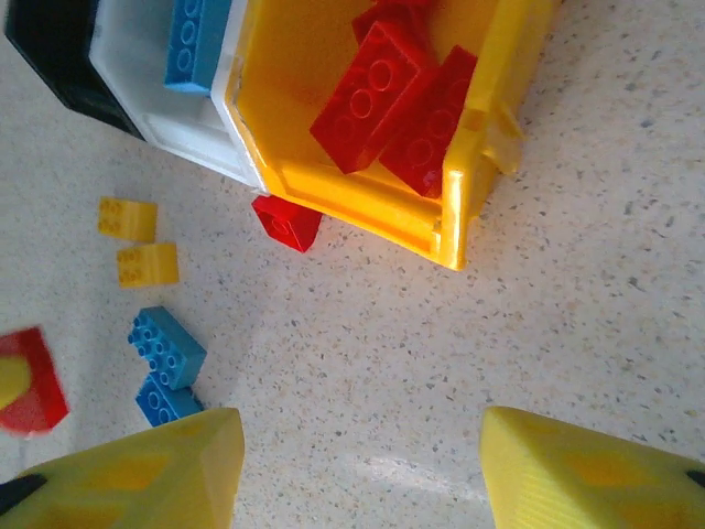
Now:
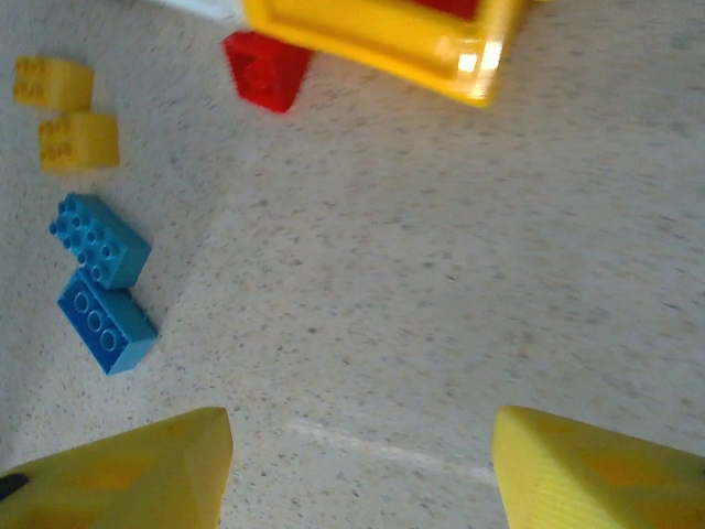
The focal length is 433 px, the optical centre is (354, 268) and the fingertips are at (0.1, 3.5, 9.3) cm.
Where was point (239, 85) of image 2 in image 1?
[268, 229]
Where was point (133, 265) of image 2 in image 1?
[193, 367]
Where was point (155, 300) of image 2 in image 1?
[211, 396]
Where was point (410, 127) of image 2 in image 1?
[408, 267]
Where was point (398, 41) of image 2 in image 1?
[386, 218]
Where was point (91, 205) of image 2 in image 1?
[159, 317]
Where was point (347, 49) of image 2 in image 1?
[347, 217]
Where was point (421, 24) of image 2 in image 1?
[401, 212]
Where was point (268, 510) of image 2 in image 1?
out of view
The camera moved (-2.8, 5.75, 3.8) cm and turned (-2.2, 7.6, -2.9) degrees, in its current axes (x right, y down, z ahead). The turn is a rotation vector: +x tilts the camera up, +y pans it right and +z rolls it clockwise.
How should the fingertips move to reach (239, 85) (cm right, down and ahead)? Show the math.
In image 1: (268, 229)
Lens distortion: small
Corrected for the turn = (268, 229) rotated by (2.2, -7.6, 2.9) degrees = (208, 204)
Parallax in y = 204 - 85 = 119 px
Pixels from centre = 204 - 268 = -64 px
Depth = (focal length · move down - pixels from centre · move ahead) / parallax = (433 · 5.75 - (-64) · 3.8) / 119 = (2489.75 - (-243.2)) / 119 = 2732.95 / 119 = 23.0 cm
Right of the camera = (x - centre x) · depth / focal length = (239 - 354) · 23.0 / 433 = -6.1 cm
Down from the camera = (y - centre y) · depth / focal length = (85 - 268) · 23.0 / 433 = -9.7 cm
From the fingertips = (right, down, depth) - fingertips = (-6.1, -9.7, 23.0) - (0.1, 3.5, 9.3) = (-6.2, -13.2, 13.7) cm
Would closing now pinch that exact spot? no
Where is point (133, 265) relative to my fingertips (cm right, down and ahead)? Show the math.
In image 1: (193, 367)
Lens distortion: small
Corrected for the turn = (193, 367) rotated by (2.2, -7.6, 2.9) degrees = (121, 345)
Parallax in y = 345 - 265 = 80 px
Pixels from centre = 345 - 268 = 77 px
Depth = (focal length · move down - pixels from centre · move ahead) / parallax = (433 · 5.75 - 77 · 3.8) / 80 = (2489.75 - 292.6) / 80 = 2197.15 / 80 = 27.5 cm
Right of the camera = (x - centre x) · depth / focal length = (133 - 354) · 27.5 / 433 = -14.0 cm
Down from the camera = (y - centre y) · depth / focal length = (265 - 268) · 27.5 / 433 = -0.2 cm
From the fingertips = (right, down, depth) - fingertips = (-14.0, -0.2, 27.5) - (0.1, 3.5, 9.3) = (-14.1, -3.7, 18.2) cm
Would closing now pinch that exact spot? no
